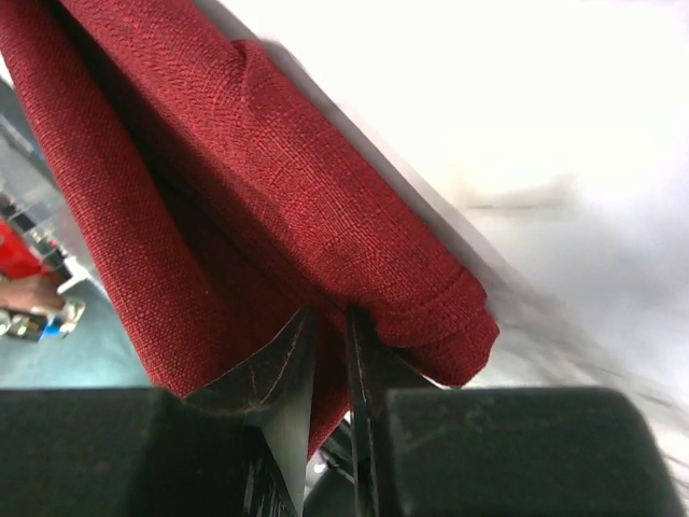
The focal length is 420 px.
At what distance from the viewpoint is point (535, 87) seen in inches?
2.59

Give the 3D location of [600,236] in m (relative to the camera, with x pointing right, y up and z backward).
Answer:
(0.046, 0.004, -0.076)

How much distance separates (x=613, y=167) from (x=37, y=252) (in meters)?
1.019

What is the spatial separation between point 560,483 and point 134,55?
123 mm

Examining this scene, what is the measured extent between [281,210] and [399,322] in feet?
0.144

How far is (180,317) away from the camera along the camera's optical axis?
4.93 inches

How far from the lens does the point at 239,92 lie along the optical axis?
0.096 metres

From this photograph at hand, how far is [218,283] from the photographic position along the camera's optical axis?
0.147 metres

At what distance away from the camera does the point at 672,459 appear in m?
0.104

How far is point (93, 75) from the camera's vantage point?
135 millimetres

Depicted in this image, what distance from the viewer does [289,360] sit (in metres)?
0.096

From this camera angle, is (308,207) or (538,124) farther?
(308,207)

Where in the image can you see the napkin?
[248,183]

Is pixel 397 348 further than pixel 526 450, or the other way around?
pixel 397 348

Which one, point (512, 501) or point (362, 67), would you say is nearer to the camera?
point (512, 501)

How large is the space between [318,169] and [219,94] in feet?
0.095

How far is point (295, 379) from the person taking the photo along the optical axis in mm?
93

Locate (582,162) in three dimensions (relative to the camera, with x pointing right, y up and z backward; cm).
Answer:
(3.9, 1.6, -6.9)
